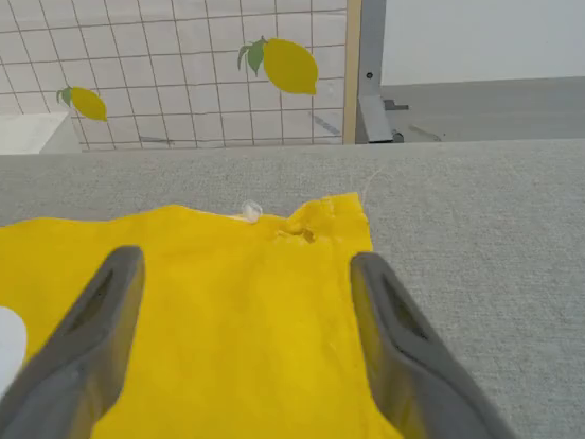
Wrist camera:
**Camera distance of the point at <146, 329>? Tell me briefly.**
About 19.8 cm from the camera.

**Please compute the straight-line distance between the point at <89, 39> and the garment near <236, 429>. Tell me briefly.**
About 73.9 cm apart.

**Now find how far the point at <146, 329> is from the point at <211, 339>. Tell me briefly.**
Just about 2.6 cm.

